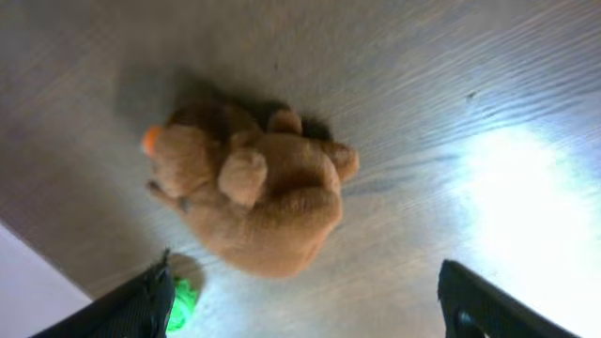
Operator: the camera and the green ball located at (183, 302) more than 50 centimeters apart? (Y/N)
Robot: N
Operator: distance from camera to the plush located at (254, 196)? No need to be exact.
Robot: 15 centimeters
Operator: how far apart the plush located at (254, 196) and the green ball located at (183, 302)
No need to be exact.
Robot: 18 centimeters
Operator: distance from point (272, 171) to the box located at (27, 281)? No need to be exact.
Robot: 30 centimeters
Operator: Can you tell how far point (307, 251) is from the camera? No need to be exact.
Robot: 16 centimeters
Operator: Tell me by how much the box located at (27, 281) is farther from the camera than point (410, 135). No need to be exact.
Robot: 8 centimeters
